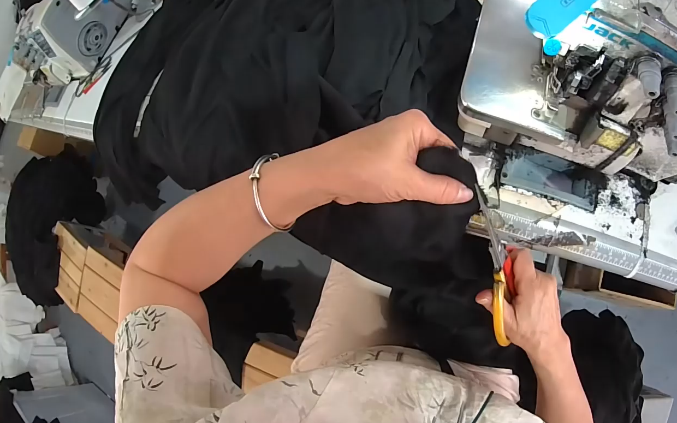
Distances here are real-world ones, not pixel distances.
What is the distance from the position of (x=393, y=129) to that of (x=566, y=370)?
1.027ft

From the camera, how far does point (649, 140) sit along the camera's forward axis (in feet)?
0.847

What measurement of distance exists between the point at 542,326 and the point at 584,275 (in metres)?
0.698

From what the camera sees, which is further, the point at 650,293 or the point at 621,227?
the point at 650,293

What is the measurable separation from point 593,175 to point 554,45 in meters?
0.210

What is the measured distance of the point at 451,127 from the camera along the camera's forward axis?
390mm

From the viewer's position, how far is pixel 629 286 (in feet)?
2.078

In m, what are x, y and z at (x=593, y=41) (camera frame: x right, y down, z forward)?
(0.210, -0.157, 0.200)

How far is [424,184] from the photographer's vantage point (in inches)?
8.81

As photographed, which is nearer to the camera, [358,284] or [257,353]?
[358,284]

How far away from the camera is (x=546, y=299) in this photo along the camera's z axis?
0.899ft

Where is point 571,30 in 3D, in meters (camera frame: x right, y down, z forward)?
(0.190, -0.165, 0.206)

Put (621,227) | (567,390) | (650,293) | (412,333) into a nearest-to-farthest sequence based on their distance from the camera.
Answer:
1. (567,390)
2. (621,227)
3. (412,333)
4. (650,293)

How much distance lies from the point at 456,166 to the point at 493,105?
12.6 cm

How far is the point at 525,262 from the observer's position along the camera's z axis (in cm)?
28.9

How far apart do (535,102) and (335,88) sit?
0.220 meters

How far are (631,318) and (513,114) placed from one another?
4.174 ft

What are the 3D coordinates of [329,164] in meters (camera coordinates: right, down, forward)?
(-0.006, -0.032, 0.226)

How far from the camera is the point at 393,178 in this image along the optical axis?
221mm

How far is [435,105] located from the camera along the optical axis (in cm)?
39.3

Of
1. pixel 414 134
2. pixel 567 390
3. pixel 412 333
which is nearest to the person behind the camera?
pixel 414 134

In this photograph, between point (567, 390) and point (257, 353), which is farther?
point (257, 353)

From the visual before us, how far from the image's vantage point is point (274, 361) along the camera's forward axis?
661mm
